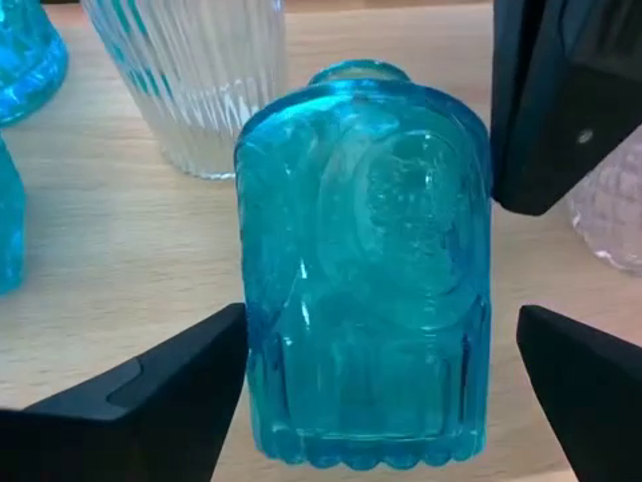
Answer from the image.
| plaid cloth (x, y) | plaid cloth not found |
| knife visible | N |
